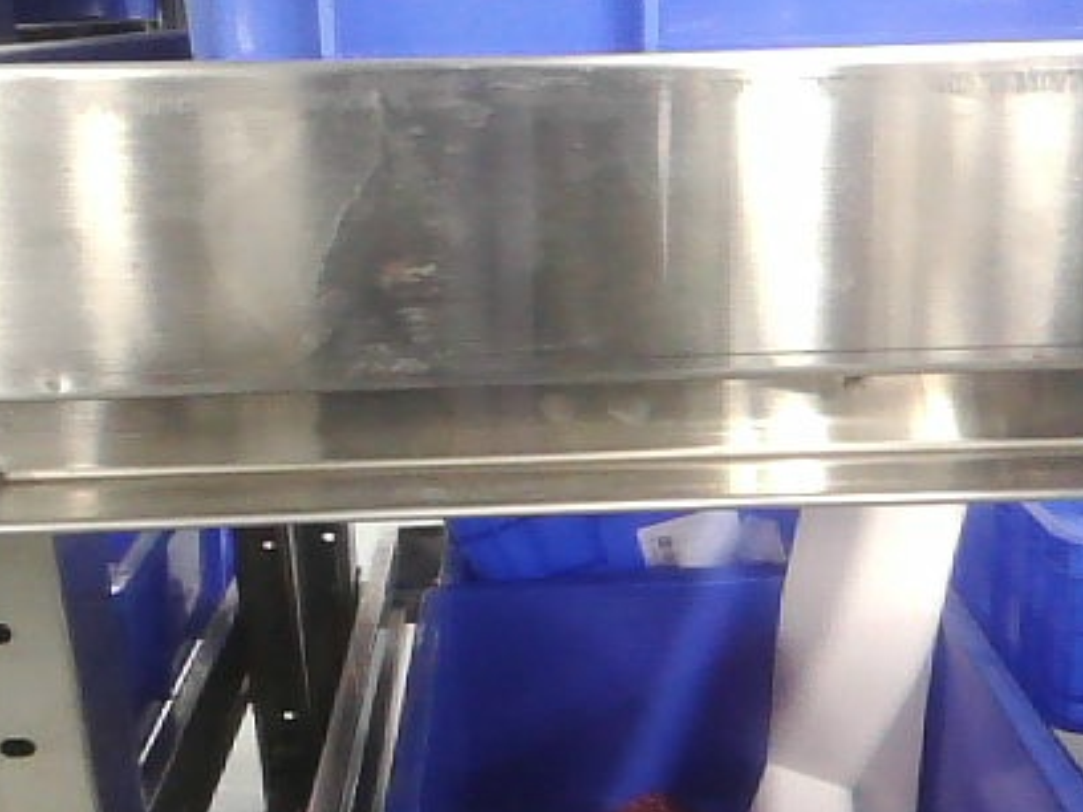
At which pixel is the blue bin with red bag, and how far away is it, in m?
(518, 696), 0.907 m
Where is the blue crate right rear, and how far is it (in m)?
(1052, 579), 1.013 m
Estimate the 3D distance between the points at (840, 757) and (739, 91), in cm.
72.1
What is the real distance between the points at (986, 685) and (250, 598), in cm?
72.4
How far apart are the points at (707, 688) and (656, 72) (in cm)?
70.3
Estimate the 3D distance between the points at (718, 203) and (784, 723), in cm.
70.0
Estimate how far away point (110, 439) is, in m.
0.311
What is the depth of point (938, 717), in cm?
84.8
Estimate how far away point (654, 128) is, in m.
0.269
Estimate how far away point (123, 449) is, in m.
0.312
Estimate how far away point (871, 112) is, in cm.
26.9
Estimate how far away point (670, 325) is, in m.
0.278
